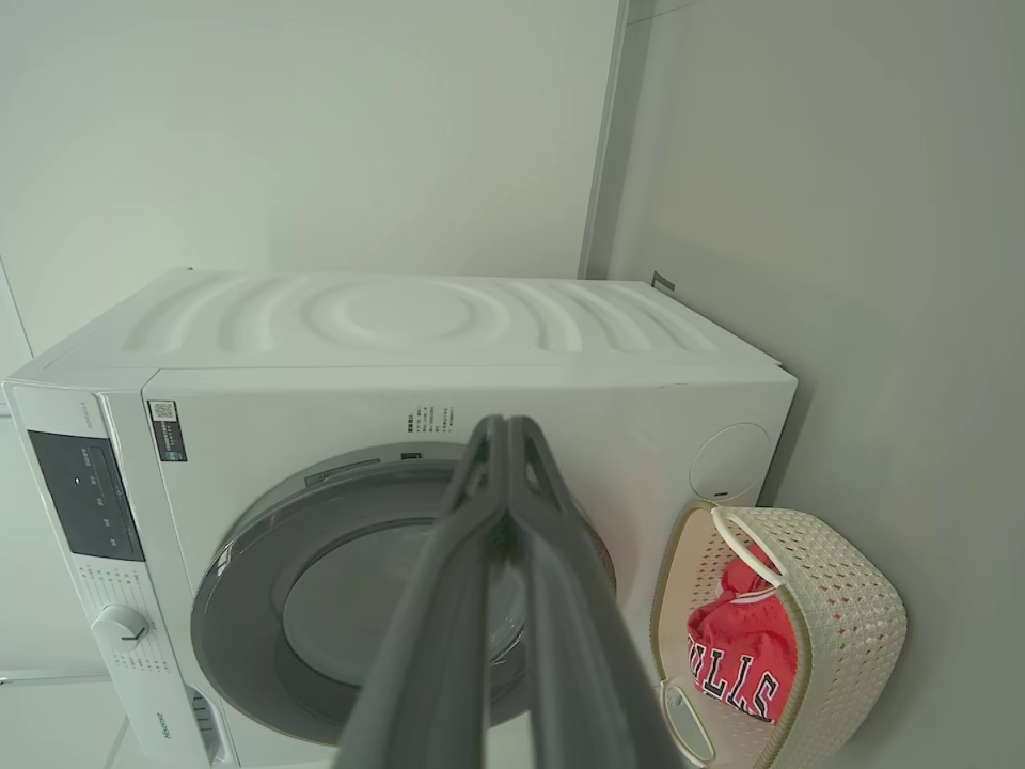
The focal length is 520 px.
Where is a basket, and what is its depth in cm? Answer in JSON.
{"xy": [847, 615], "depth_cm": 43.5}
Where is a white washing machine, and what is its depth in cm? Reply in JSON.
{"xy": [249, 418], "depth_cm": 50.8}
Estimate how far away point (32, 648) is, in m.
1.301
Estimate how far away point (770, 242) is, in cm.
65.2
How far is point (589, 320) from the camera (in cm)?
70.1
